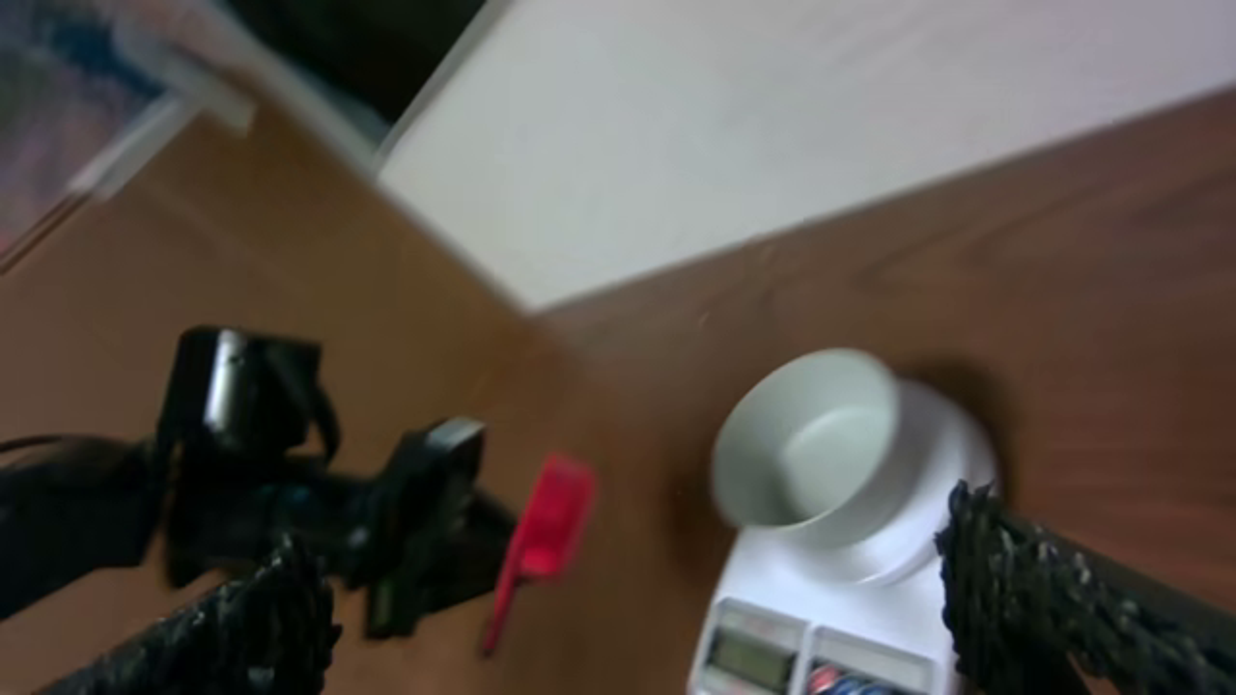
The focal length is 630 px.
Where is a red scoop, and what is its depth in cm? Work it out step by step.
Location: (537, 551)
Edges: (509, 549), (563, 571)
Apparent span = √((563 - 509)² + (571 - 549)²) = 58 px
True span ≈ 3.1 cm
Depth = focal length · true span / apparent span = 630 · 3.1 / 58 = 33.7 cm
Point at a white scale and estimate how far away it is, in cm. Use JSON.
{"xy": [825, 624], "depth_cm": 34.2}
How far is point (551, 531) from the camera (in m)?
0.324
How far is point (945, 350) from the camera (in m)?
0.425
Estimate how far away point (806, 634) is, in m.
0.346
